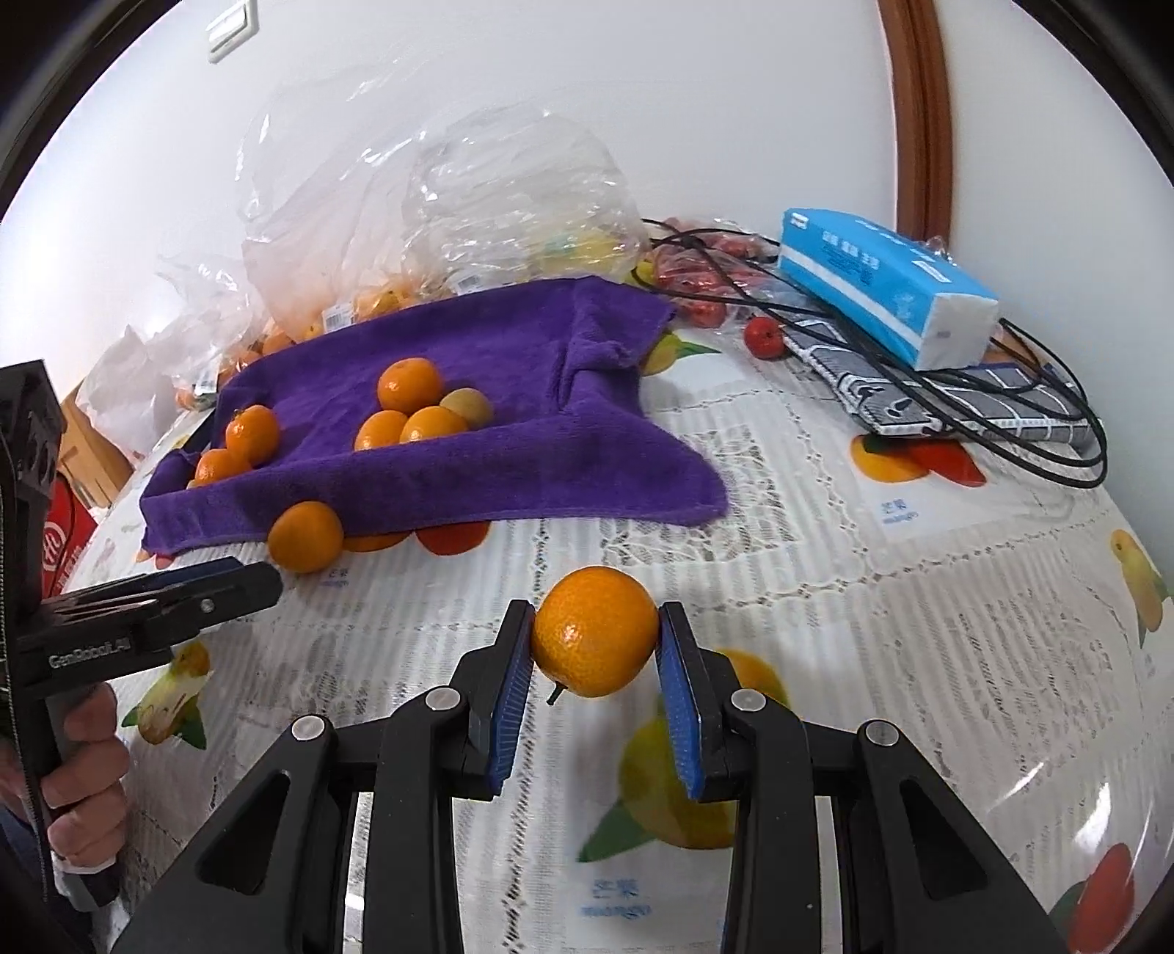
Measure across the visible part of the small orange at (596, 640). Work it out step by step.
Physical span ≈ 3.2 cm
Edge pixels: (574, 571), (614, 692)
Span in the image = √((614 − 574)² + (692 − 571)²) = 127 px
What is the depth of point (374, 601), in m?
0.167
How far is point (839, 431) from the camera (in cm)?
19.6
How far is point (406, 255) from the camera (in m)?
0.327
